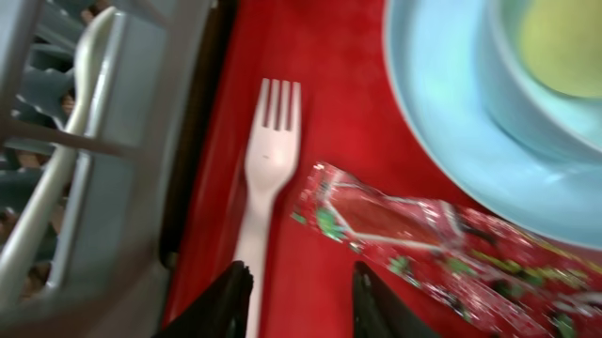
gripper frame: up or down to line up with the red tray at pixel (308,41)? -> Up.
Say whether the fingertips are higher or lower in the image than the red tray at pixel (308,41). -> Lower.
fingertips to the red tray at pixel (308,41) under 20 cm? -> Yes.
